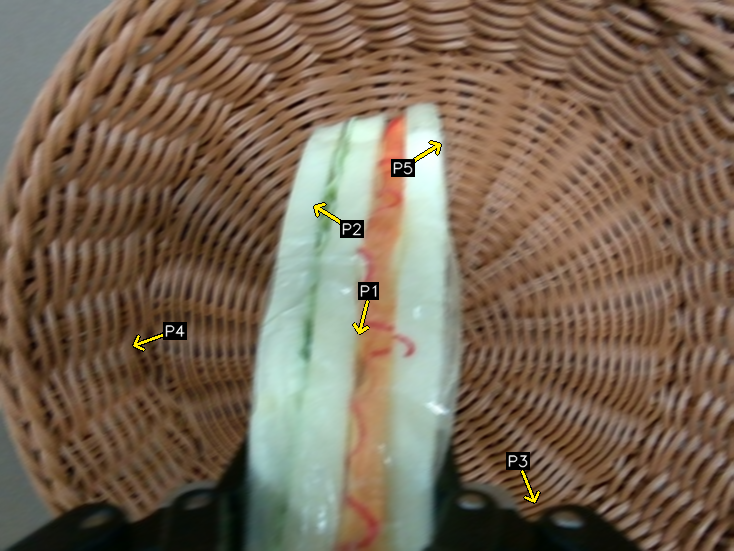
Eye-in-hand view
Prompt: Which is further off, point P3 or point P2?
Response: point P3

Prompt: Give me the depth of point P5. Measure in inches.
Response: 6.3 inches

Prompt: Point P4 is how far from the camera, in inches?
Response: 8.9 inches

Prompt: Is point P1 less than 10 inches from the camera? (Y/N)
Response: Y

